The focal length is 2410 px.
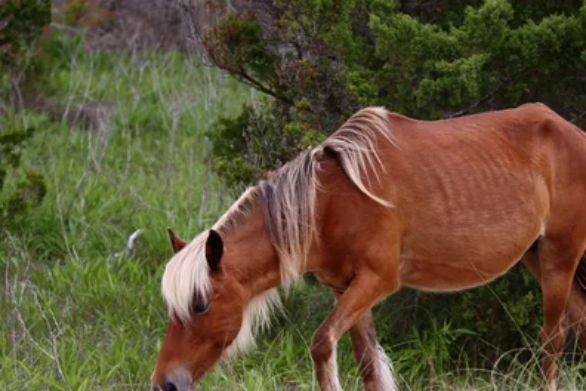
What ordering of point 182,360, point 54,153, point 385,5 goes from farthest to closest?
point 54,153 → point 385,5 → point 182,360

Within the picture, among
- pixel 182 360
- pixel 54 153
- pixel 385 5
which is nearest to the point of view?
pixel 182 360

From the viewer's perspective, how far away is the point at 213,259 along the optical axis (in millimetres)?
10084

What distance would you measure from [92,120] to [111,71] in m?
2.71

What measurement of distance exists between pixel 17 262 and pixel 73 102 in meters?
7.23

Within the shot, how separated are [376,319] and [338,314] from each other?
13.1 ft

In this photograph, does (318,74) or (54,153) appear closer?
(318,74)

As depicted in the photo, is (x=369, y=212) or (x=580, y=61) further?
(x=580, y=61)

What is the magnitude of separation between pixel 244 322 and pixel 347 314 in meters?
0.48

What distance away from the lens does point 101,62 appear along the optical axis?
25.2 metres

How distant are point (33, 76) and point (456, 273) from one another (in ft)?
39.1

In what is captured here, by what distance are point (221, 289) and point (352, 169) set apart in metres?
0.88

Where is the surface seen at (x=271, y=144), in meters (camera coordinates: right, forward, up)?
(-0.13, 14.74, 0.31)

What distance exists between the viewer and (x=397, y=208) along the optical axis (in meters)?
10.8

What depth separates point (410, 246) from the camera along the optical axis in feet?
36.0

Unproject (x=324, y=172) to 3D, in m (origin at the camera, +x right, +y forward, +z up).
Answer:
(0.14, 10.82, 0.10)

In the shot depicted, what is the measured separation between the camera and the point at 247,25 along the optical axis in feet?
48.1

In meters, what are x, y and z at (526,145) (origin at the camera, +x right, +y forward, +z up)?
(1.13, 11.70, 0.24)

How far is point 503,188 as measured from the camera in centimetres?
1139

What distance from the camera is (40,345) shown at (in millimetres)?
14033

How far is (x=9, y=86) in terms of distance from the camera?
22490mm

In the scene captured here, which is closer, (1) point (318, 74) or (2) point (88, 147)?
(1) point (318, 74)

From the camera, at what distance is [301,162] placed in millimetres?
10839
